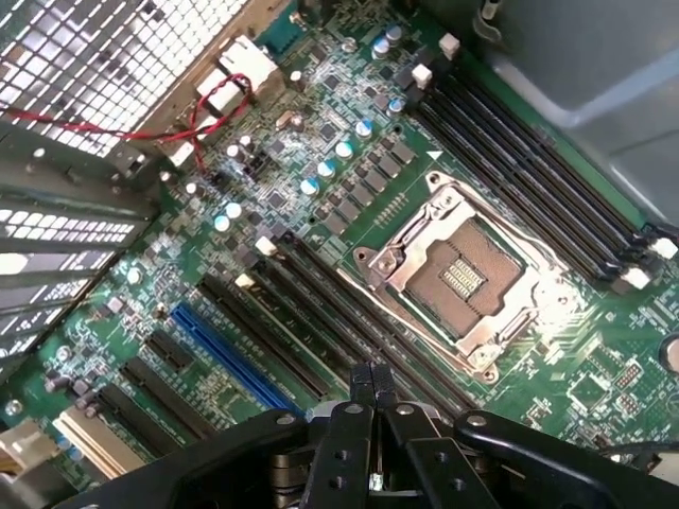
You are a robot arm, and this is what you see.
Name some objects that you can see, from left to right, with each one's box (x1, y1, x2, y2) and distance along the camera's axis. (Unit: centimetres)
1. green computer motherboard: [3, 2, 679, 446]; 21.9 cm
2. black memory slot: [97, 385, 181, 457]; 22.2 cm
3. black memory slot: [120, 357, 217, 440]; 21.7 cm
4. black memory slot: [144, 330, 193, 371]; 21.6 cm
5. blue expansion slot: [171, 302, 304, 416]; 21.5 cm
6. black memory slot: [197, 275, 329, 399]; 21.5 cm
7. black memory slot: [243, 273, 358, 380]; 22.1 cm
8. black memory slot: [255, 262, 370, 364]; 21.9 cm
9. black memory slot: [266, 262, 464, 420]; 22.0 cm
10. black memory slot: [280, 233, 476, 415]; 22.2 cm
11. black memory slot: [413, 102, 602, 279]; 21.6 cm
12. black memory slot: [425, 90, 614, 266]; 21.5 cm
13. black memory slot: [437, 77, 627, 259]; 21.5 cm

